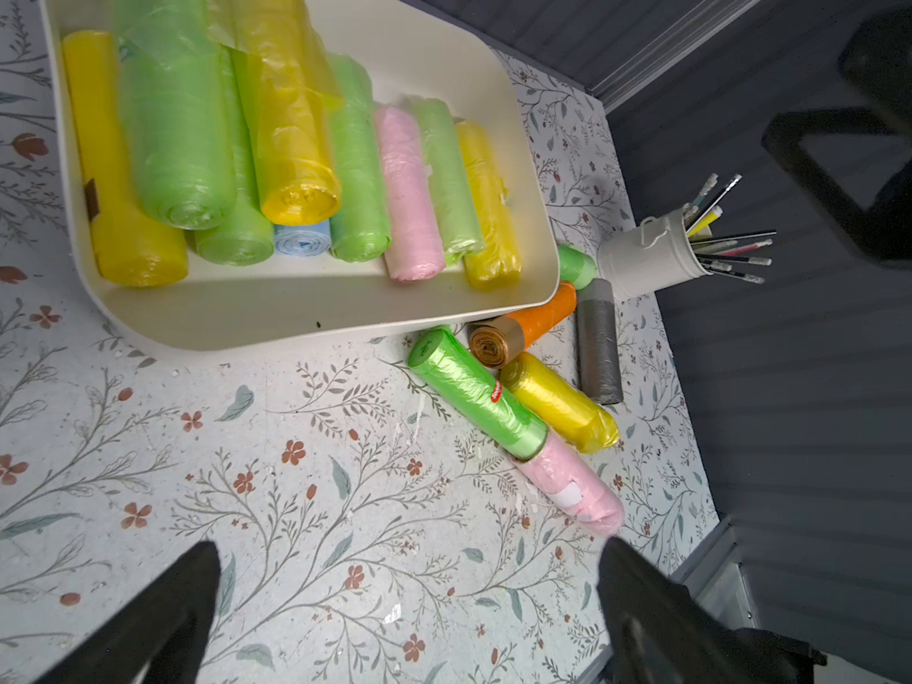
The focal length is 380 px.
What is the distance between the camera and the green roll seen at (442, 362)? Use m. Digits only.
0.314
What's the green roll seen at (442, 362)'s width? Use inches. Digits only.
1.6
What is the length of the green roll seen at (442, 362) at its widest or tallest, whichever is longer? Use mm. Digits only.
150
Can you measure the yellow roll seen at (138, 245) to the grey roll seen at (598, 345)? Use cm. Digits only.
45.8
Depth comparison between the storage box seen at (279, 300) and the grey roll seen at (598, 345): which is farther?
grey roll
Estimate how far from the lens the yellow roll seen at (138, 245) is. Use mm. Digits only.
206
